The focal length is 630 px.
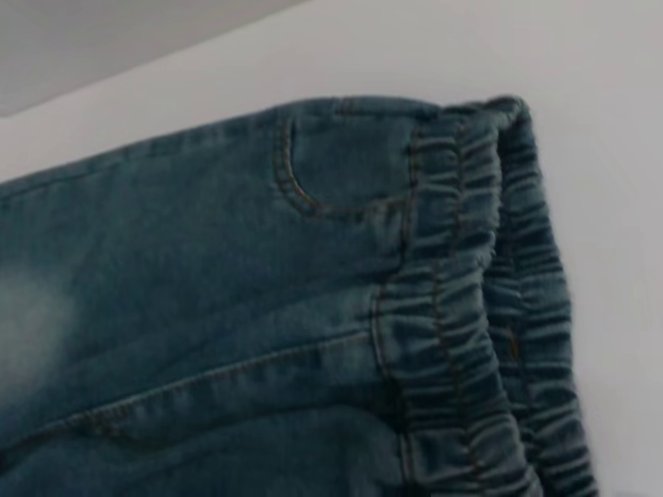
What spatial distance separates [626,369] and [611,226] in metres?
0.061

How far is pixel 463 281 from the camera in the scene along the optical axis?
25.9cm

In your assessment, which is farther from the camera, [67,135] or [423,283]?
[67,135]

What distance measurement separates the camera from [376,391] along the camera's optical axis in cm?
25.5

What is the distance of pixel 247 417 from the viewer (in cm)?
26.9

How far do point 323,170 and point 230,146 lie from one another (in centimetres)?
7.1

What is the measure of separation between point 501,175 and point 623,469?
0.436 feet

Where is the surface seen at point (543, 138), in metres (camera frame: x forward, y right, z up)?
(0.297, 0.096, 0.053)

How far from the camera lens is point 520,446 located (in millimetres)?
231

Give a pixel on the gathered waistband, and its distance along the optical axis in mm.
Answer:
(466,312), 254 mm

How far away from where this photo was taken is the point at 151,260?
348mm

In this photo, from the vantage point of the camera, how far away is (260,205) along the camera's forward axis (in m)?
0.336

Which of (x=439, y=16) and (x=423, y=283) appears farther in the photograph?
(x=439, y=16)

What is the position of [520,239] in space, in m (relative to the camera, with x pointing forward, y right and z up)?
(0.272, 0.079, 0.004)

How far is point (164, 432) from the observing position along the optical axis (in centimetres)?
27.7

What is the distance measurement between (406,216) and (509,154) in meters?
0.058

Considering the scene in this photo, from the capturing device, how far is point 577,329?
0.249 m
